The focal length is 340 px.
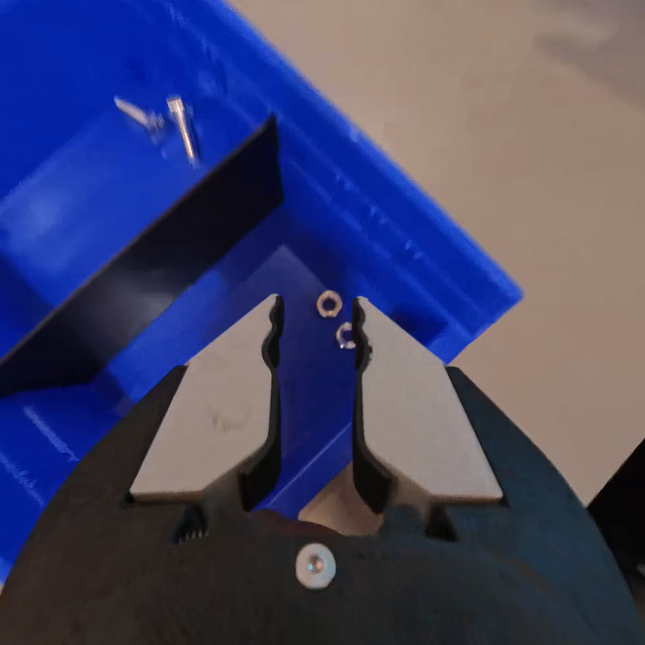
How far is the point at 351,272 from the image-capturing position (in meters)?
0.233

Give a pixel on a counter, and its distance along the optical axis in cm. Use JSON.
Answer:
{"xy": [483, 58], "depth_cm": 25.1}

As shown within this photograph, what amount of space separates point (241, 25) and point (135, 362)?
195mm

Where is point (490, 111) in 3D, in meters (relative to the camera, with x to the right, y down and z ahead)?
(0.120, -0.150, 0.248)

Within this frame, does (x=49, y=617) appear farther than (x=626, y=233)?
No

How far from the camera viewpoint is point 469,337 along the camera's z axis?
179 millimetres

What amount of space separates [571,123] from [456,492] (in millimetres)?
295

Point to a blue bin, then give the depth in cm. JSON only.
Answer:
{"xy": [430, 232], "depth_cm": 14.3}

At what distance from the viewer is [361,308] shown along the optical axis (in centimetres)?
12.2

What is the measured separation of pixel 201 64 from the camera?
0.187 meters

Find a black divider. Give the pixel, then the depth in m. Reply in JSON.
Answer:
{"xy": [160, 272], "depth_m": 0.189}

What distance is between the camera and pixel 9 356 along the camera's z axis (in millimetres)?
150

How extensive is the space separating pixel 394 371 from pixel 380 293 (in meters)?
0.142

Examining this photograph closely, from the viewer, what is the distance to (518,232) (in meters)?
0.239

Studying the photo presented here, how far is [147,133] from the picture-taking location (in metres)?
0.231

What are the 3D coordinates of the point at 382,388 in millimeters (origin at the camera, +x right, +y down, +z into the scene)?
(15, 17, 86)

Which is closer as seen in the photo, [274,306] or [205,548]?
[205,548]

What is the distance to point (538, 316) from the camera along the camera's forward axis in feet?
0.767

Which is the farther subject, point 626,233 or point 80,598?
point 626,233

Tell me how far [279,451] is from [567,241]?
10.13 inches
